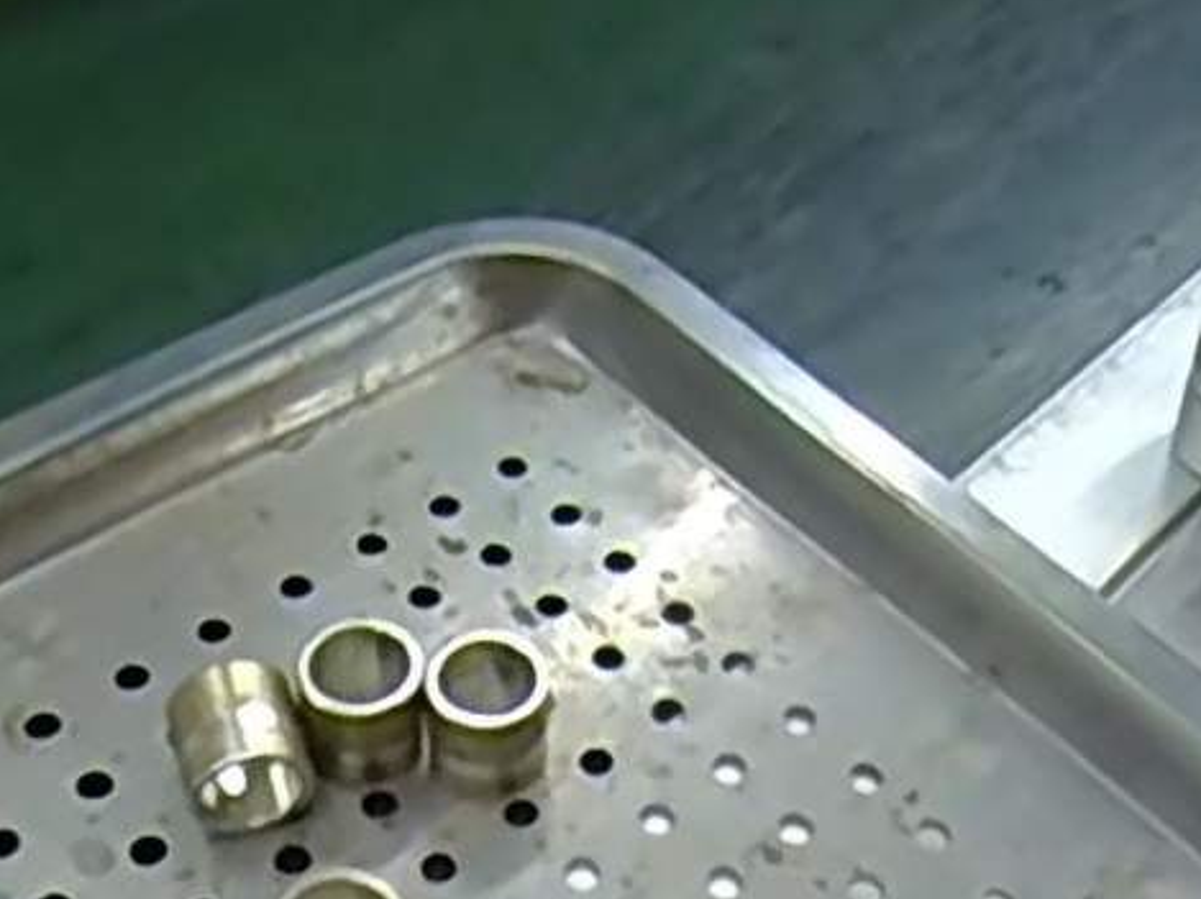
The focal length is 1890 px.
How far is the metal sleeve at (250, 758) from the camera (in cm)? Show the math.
Edges: (214, 662), (264, 829)
Physical size ~ 2.8 cm
Size in the image = sqrt((264 - 214)**2 + (829 - 662)**2) = 174 px
Depth = focal length * physical size / size in the image = 1890 * 2.8 / 174 = 30.4 cm
